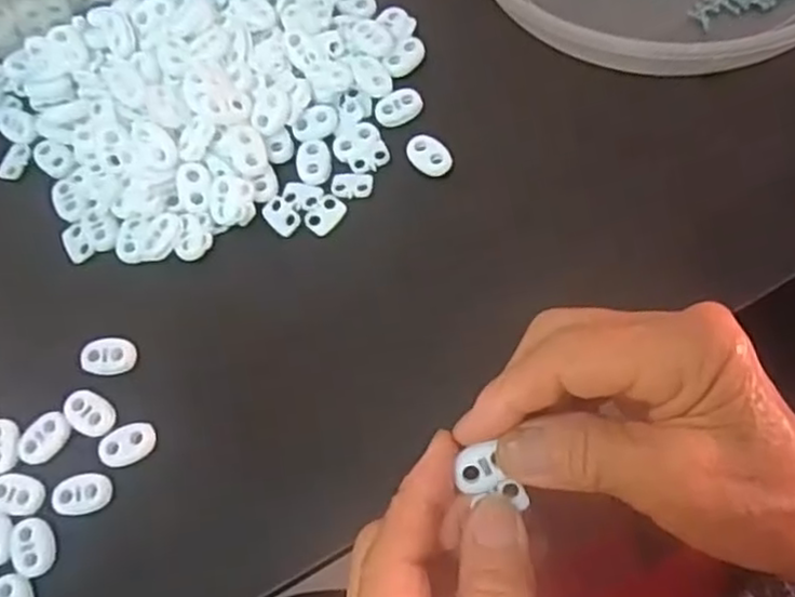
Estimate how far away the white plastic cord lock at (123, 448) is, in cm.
29.3
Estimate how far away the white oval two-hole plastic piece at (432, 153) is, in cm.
33.1
